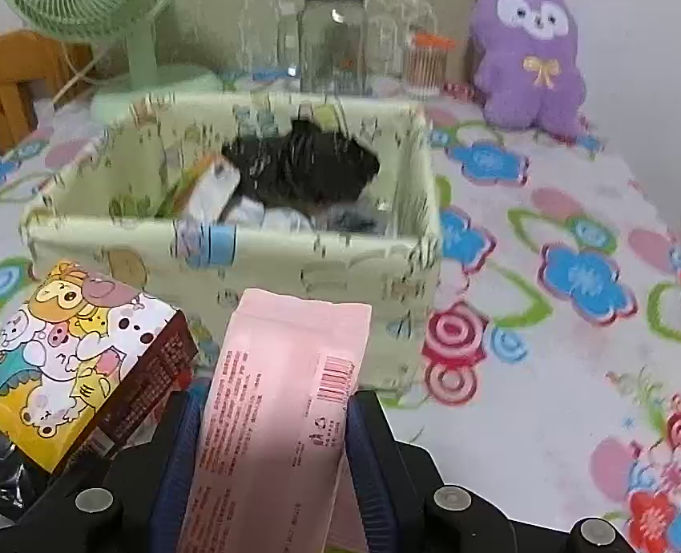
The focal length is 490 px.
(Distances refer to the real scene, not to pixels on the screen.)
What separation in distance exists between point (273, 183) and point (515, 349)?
0.178 m

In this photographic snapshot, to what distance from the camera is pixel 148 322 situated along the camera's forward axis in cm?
12.0

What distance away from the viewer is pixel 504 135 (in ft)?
1.676

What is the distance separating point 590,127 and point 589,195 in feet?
0.628

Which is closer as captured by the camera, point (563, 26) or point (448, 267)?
point (448, 267)

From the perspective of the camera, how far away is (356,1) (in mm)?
464

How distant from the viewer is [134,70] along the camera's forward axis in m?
0.530

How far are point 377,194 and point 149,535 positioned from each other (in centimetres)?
29.2

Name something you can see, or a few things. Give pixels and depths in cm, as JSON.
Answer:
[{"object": "flower-print table", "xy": [557, 438], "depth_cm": 23.4}, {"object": "small orange-capped container", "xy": [425, 62], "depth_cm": 54.5}, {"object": "pink tissue pack", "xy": [276, 438], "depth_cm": 11.5}, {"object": "crumpled black bag", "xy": [300, 170], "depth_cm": 28.6}, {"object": "pale green patterned storage box", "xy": [276, 262], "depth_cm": 19.7}, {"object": "purple plush toy", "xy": [529, 50], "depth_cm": 48.4}]

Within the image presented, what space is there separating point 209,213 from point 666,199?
0.782 meters

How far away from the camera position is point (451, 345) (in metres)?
0.281

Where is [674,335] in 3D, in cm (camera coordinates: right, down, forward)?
(24.0, 4.0, 29.1)

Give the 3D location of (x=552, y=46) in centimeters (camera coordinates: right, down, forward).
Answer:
(24.9, -25.8, 48.2)

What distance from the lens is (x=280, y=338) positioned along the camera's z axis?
0.131 metres

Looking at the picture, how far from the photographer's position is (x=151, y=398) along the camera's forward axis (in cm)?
12.6

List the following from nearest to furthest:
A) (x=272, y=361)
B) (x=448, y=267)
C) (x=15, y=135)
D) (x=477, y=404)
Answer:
(x=272, y=361), (x=477, y=404), (x=448, y=267), (x=15, y=135)

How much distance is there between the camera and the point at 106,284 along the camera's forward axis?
12.6 cm

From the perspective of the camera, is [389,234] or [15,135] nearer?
[389,234]
